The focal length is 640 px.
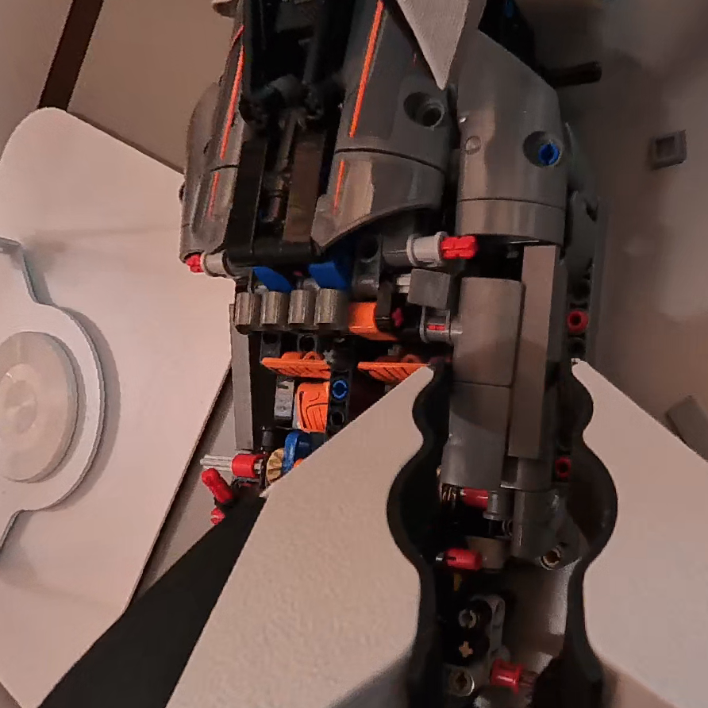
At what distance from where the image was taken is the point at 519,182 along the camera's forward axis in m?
0.143

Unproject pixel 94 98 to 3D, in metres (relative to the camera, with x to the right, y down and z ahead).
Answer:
(-0.099, -0.102, 0.319)

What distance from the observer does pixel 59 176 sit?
320mm

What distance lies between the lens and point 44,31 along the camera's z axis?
0.345 m

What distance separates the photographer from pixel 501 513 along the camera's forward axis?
0.469ft

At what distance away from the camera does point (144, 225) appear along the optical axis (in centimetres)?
28.5

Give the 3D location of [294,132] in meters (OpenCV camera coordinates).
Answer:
(-0.010, -0.049, 0.163)

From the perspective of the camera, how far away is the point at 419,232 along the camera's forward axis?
151mm

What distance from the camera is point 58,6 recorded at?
0.341 metres

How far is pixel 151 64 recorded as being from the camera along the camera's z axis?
30.0 cm

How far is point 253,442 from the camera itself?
0.676 feet

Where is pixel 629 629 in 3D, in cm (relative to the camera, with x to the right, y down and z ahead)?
(3.1, 3.2, 6.4)
